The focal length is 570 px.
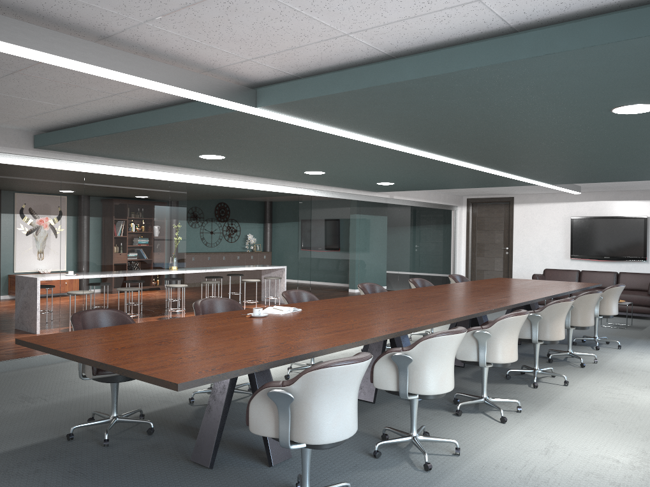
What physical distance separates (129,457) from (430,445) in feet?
5.79

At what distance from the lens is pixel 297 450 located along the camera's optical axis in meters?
3.33

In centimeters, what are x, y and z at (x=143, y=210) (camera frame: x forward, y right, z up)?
(623, -200, 36)

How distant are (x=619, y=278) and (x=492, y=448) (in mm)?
7577

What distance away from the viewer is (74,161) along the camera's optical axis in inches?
220

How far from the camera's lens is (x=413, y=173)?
266 inches

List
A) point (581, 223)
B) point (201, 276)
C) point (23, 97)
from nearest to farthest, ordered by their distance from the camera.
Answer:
point (23, 97) → point (581, 223) → point (201, 276)

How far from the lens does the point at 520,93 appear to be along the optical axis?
2.96 meters

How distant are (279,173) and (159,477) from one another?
4546 millimetres

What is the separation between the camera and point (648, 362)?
5.92 metres

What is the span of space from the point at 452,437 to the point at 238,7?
2800mm

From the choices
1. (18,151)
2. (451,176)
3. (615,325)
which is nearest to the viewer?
(18,151)

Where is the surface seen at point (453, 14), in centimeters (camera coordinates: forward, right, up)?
(234, 53, 95)

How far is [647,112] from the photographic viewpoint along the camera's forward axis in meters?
3.36

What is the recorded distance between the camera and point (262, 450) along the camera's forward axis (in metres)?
3.33

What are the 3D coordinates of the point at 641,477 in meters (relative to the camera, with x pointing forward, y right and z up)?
(3.03, 1.69, -1.26)

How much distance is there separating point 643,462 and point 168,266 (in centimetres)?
498

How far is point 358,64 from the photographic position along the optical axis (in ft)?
9.96

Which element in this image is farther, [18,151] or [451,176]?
[451,176]

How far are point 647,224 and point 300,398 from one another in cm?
976

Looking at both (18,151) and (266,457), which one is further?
(18,151)

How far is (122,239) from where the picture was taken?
6040 millimetres

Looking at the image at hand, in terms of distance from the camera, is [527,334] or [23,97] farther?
[527,334]
